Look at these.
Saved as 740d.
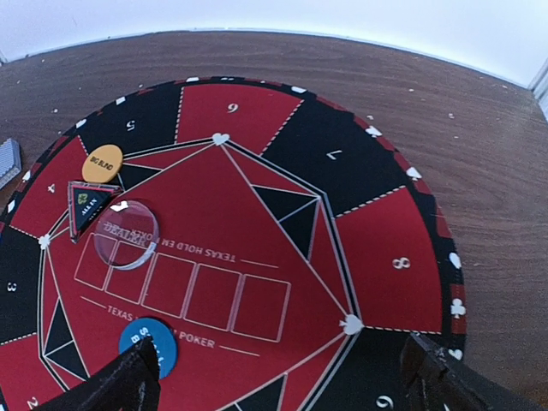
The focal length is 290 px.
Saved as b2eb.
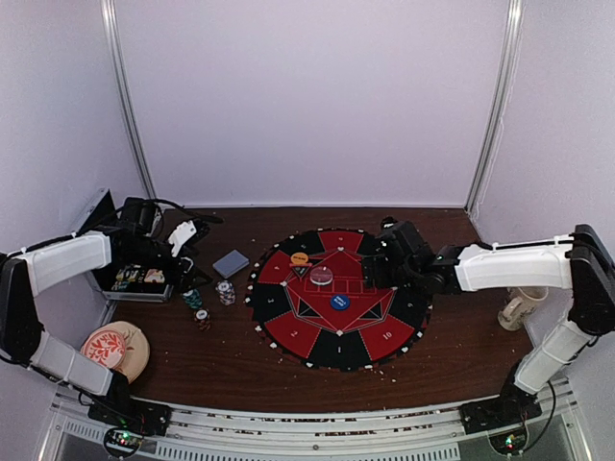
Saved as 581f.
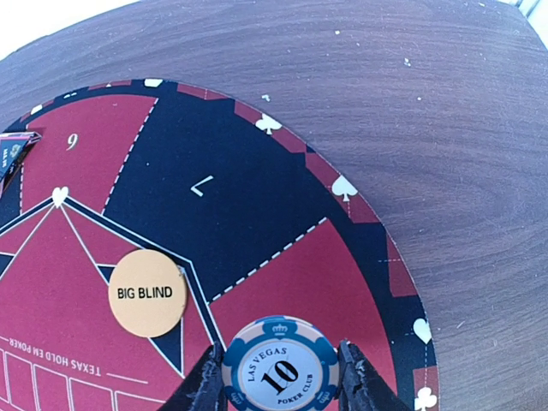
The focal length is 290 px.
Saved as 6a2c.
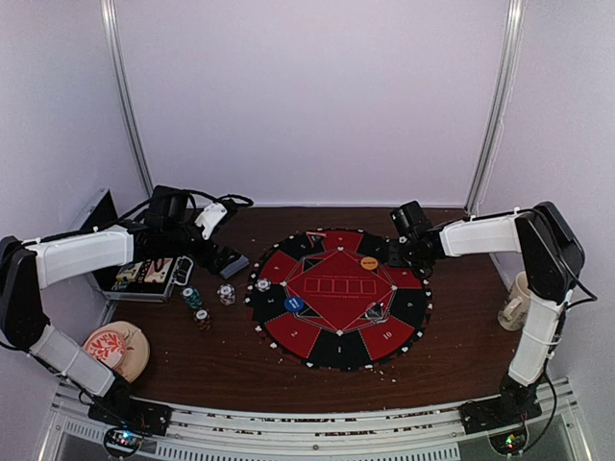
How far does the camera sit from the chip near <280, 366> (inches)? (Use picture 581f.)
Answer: Roughly 3.3 in.
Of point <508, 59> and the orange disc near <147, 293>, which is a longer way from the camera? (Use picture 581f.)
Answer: Point <508, 59>.
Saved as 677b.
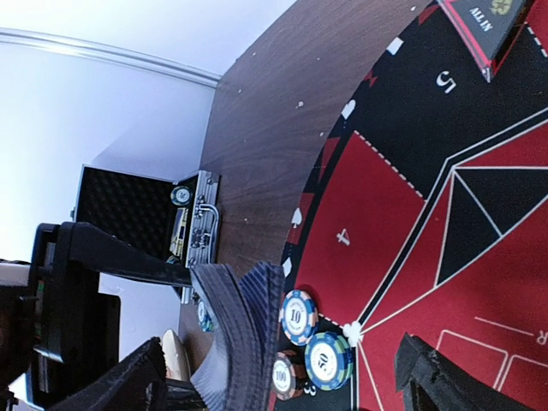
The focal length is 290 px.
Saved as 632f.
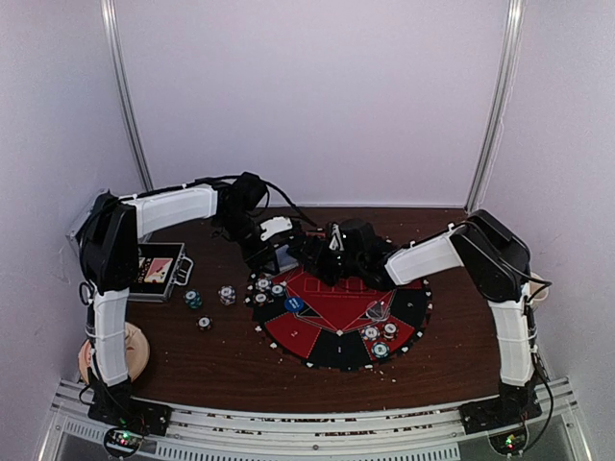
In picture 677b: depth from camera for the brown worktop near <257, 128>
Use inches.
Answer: Roughly 13.8 in.
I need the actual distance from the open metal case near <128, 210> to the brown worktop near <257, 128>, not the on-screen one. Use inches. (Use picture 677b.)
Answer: Roughly 14.1 in.
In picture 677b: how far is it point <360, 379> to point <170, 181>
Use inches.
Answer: Roughly 21.7 in.
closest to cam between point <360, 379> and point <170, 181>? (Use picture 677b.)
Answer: Point <360, 379>.
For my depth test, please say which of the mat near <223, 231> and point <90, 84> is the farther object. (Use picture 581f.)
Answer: Point <90, 84>.
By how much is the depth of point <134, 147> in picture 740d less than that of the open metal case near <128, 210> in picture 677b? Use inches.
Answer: 10.8 in.
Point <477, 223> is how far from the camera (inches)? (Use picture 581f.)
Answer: Roughly 6.0 in.
